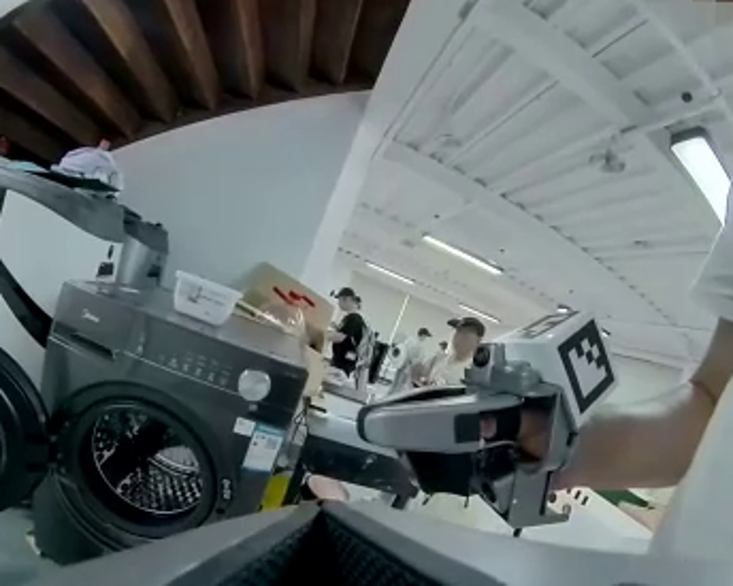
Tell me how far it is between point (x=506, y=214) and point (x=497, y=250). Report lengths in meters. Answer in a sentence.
The distance from point (x=506, y=214) to point (x=497, y=250) is 1.10 m.
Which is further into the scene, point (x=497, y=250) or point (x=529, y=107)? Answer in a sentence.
Comparing point (x=529, y=107) and point (x=497, y=250), the more distant object is point (x=497, y=250).
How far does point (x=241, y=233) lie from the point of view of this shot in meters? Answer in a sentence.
As far as I can tell, point (x=241, y=233) is 1.98 m from the camera.
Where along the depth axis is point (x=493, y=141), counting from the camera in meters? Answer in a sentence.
The distance from the camera to point (x=493, y=141) is 2.38 m.
